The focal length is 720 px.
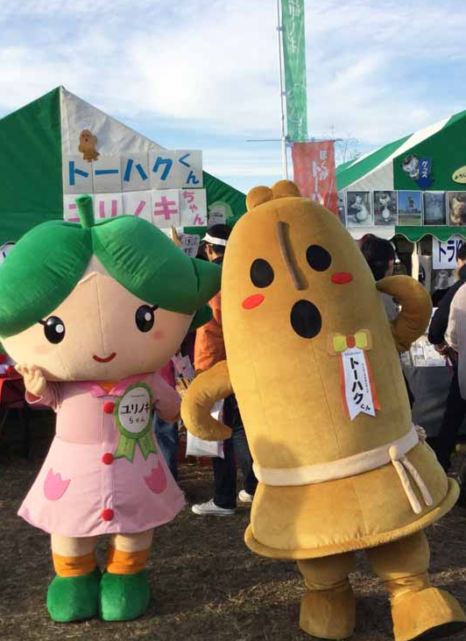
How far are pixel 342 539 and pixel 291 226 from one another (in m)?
1.13

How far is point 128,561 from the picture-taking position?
309 centimetres

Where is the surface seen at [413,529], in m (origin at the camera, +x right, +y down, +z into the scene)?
(0.62, 0.72, 2.48)

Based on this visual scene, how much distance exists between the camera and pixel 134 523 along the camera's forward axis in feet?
9.73

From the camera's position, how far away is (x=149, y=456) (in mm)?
3084

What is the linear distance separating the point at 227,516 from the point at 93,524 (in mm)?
1660

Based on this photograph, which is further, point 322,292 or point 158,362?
point 158,362

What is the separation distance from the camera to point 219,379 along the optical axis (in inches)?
112

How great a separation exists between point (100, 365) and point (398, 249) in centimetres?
671

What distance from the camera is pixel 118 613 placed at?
3.06 meters

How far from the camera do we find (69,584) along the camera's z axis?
10.1 feet

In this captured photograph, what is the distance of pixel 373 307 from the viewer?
270cm

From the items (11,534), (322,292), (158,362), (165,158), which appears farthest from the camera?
(165,158)

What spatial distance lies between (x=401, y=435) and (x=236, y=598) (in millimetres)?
1208

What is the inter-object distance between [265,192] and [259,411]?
2.96 ft

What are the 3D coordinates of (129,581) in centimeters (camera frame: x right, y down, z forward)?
(-45, 112, 309)

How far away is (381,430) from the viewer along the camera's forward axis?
2.59 meters

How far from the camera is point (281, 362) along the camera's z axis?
2595 mm

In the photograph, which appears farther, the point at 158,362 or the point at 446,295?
the point at 446,295

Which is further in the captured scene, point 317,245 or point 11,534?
point 11,534

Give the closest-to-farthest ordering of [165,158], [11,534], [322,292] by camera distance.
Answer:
1. [322,292]
2. [11,534]
3. [165,158]

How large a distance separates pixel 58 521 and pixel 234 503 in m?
1.76

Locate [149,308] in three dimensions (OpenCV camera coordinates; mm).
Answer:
(-347, -49, 3000)
